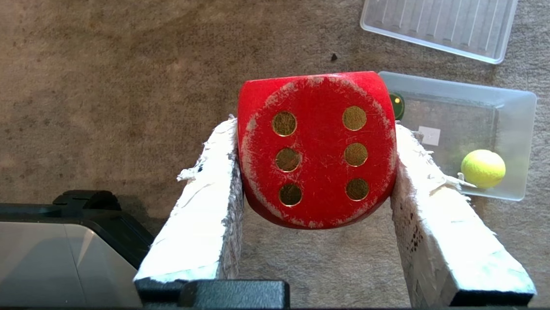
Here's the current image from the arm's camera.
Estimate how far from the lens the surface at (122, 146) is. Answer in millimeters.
597 millimeters
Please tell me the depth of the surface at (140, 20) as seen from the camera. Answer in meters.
0.595 meters
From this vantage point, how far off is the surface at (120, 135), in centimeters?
59.7 centimeters
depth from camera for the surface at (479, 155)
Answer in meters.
0.522 meters
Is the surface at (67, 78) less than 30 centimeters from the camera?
nope
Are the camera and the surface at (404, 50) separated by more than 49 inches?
nope
